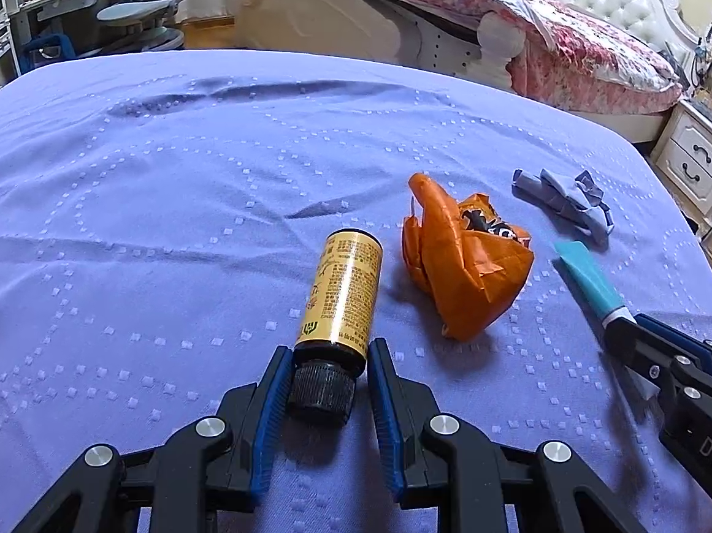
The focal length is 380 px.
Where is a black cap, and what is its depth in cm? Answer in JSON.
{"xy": [322, 391], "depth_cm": 10.6}
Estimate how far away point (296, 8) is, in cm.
124.7
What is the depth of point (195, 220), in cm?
17.0
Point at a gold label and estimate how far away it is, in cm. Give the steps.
Location: (340, 309)
Opposite edges: (313, 284), (376, 298)
Size in pixels = sqrt((376 - 313)^2 + (298 - 284)^2) = 65 px
Real size ≈ 2.2 cm
Depth = focal length * real size / size in pixels = 380 * 2.2 / 65 = 12.9 cm
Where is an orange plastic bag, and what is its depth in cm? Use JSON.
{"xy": [469, 258], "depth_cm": 12.4}
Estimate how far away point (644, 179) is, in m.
0.25
